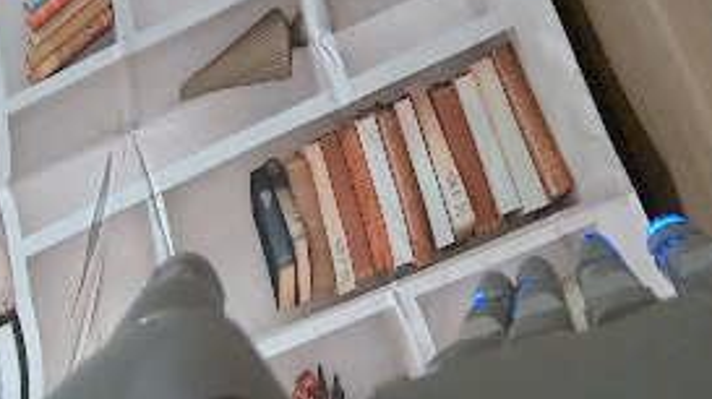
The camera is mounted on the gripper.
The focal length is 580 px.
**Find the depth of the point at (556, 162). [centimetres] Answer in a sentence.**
The point at (556, 162) is at a depth of 43.2 centimetres.

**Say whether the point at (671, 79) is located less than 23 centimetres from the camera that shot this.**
Nope

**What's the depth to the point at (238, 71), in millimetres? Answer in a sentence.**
From the lens, the point at (238, 71) is about 545 millimetres away.

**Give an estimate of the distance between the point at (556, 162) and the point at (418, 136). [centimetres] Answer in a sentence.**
From the point at (556, 162) to the point at (418, 136) it is 11.3 centimetres.

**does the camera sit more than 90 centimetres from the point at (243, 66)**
Nope

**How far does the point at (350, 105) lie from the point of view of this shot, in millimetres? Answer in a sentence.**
Measured from the camera, the point at (350, 105) is 505 millimetres away.

